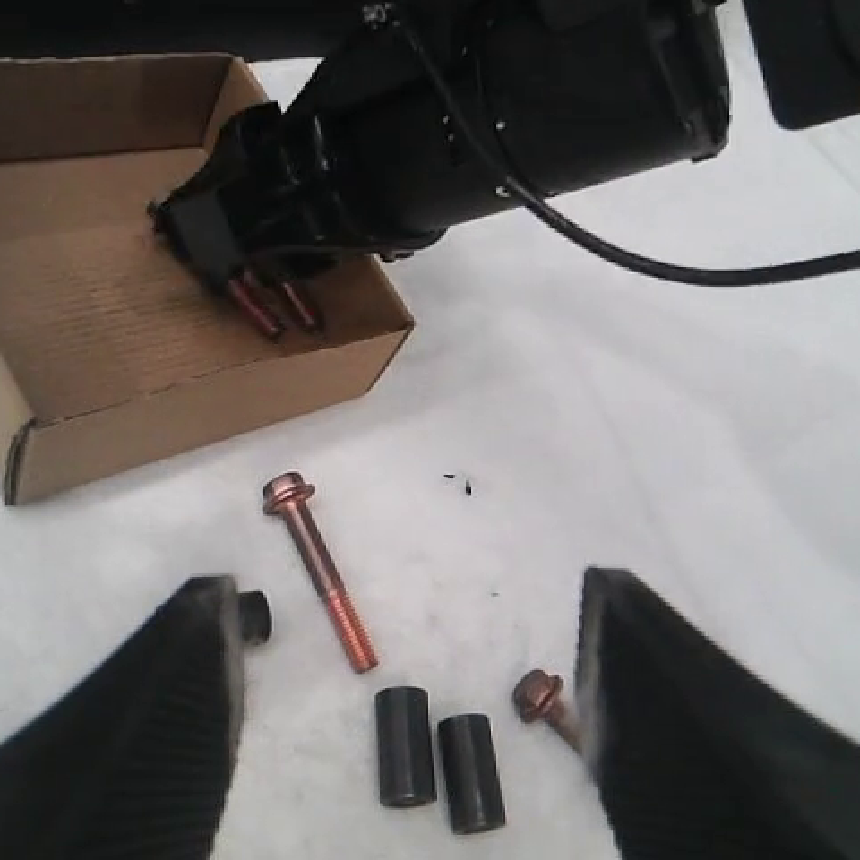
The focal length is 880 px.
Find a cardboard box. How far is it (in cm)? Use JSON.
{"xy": [11, 171], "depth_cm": 35.5}
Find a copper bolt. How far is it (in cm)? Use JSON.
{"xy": [285, 493], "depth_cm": 31.0}
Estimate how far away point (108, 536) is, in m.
0.287
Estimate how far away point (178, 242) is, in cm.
35.1
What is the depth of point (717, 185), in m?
0.565
